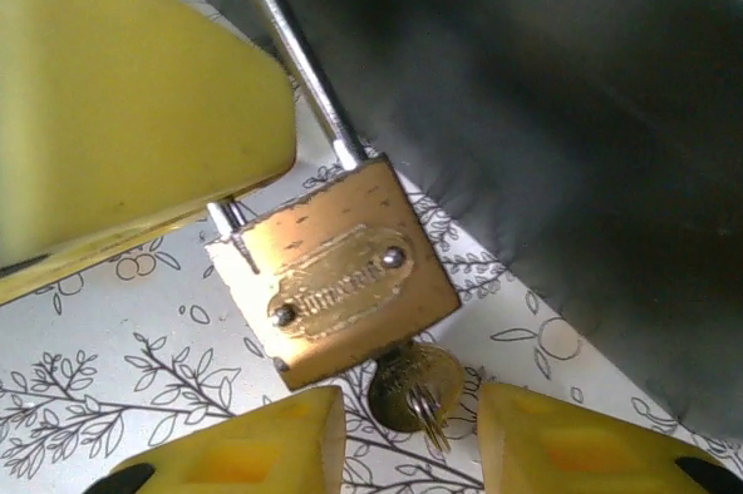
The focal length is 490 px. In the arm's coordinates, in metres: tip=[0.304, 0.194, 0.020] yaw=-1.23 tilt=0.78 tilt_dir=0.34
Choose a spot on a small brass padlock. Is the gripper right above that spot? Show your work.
Small brass padlock: at (349, 280)
Going straight down, the gripper lands at: (411, 408)
Offset right in the image ≈ -0.009 m
Offset up in the image ≈ 0.018 m
Image right, in the arm's axes = (cos(yaw), sin(yaw)) = (cos(-1.23), sin(-1.23)) = (0.334, -0.942)
Image up, in the arm's axes = (-sin(yaw), cos(yaw)) = (0.942, 0.334)
Move = offset right × image right + offset up × image up = -0.009 × (0.334, -0.942) + 0.018 × (0.942, 0.334) = (0.014, 0.014) m
Target = tip + move = (0.304, 0.194) + (0.014, 0.014) = (0.318, 0.208) m
Distance to move = √(0.014² + 0.014²) = 0.01980 m
Lined up (within 0.02 m)? 0.01980 < 0.02, so yes
